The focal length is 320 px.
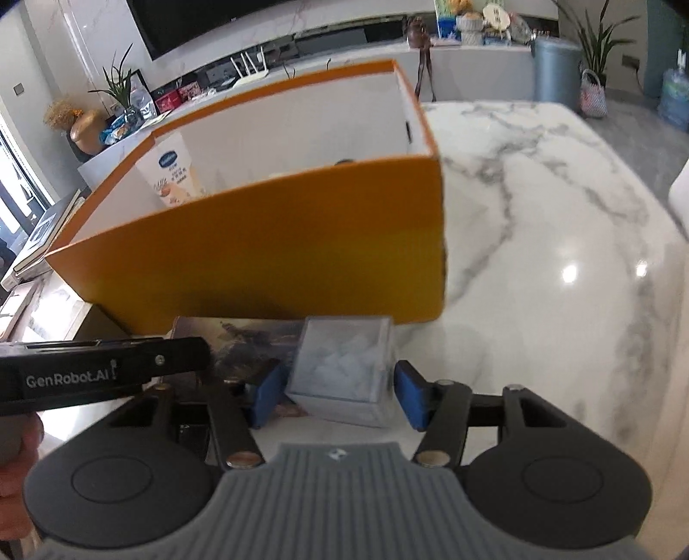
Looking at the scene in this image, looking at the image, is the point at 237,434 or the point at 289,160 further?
the point at 289,160

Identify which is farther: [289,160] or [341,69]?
[289,160]

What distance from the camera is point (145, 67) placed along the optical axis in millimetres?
1433

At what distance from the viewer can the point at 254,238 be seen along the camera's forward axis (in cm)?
15.4

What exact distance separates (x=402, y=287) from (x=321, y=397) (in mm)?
79

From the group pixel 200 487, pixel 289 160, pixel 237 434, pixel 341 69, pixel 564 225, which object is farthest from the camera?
pixel 289 160

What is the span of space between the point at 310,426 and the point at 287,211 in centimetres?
12.1

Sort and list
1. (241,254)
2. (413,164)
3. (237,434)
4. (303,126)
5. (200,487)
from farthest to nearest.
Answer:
(303,126), (241,254), (413,164), (237,434), (200,487)

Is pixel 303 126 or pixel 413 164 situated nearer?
pixel 413 164

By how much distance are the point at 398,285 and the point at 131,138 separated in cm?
226.2

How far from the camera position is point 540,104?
0.387 metres

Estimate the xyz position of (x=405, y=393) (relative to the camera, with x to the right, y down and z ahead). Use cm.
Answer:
(2.5, 3.9, 11.6)

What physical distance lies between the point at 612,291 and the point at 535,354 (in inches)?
3.60

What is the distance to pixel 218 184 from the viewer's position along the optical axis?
37.2cm

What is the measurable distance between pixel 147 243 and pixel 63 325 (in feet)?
1.016

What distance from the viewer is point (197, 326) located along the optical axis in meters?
0.191

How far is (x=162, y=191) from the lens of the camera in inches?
10.73

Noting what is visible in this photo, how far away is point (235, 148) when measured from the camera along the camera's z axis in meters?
0.331

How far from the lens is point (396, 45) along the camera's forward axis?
131.0 cm

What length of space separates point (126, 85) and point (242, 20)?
895mm

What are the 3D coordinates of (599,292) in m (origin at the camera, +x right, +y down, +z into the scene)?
(0.190, 0.001, 0.180)

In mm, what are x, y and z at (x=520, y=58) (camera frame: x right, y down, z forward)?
(893, -1146, 1097)

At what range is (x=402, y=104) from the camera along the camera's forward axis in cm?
27.9
